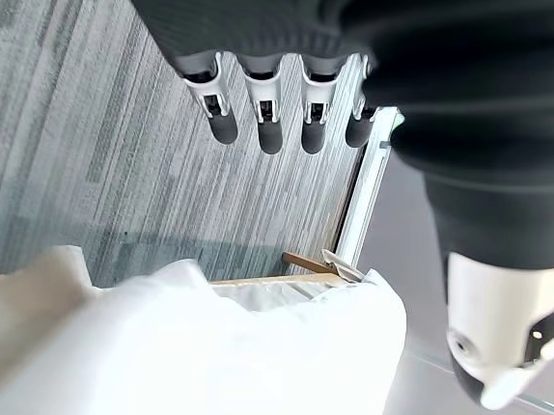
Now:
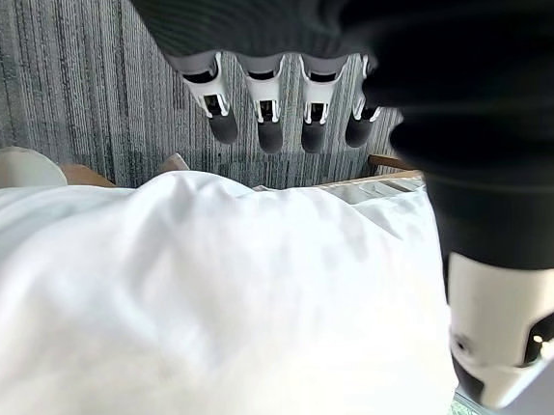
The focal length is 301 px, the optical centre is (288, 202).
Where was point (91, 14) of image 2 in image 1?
[20, 76]
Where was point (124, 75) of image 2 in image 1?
[37, 138]
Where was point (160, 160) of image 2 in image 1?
[51, 231]
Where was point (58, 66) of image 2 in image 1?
out of view
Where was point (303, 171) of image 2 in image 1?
[216, 260]
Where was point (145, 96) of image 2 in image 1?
[55, 163]
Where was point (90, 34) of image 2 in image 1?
[12, 93]
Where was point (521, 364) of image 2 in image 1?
on the gripper
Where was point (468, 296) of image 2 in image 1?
on the gripper
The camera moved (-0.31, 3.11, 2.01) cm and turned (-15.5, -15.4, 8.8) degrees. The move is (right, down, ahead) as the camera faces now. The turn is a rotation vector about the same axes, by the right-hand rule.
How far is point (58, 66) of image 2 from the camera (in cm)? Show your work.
Match in image 1: out of view, so can't triangulate
Depth by eye ≈ 51.8 cm
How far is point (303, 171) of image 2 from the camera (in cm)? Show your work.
Match in image 1: (216, 260)
Lens distortion: small
Corrected for the turn = (216, 260) rotated by (15.5, 15.4, -8.8) degrees = (302, 181)
Shift in y = 181 − 171 = 10 px
Pixels from centre = 181 − 202 = -21 px
Depth = (focal length × move down − pixels from centre × move ahead) ÷ shift = (301 × 3.11 − (-21) × 2.01) ÷ 10 = (936.11 − (-42.21)) ÷ 10 = 978.32 ÷ 10 = 97.8 cm
